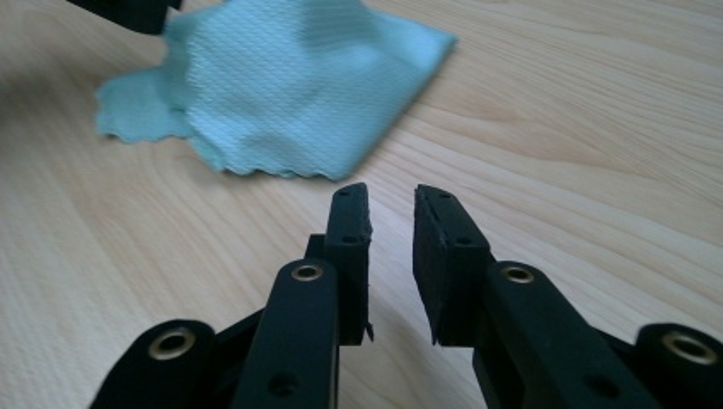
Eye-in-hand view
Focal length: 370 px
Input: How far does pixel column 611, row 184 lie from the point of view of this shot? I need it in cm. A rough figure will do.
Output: 15
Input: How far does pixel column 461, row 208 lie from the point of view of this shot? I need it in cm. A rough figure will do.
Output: 8
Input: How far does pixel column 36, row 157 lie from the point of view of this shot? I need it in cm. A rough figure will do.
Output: 18
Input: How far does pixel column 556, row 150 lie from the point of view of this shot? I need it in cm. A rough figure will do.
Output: 17
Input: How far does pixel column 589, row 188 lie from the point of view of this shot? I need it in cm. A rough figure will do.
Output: 15
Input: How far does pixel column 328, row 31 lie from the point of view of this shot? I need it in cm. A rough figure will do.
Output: 16
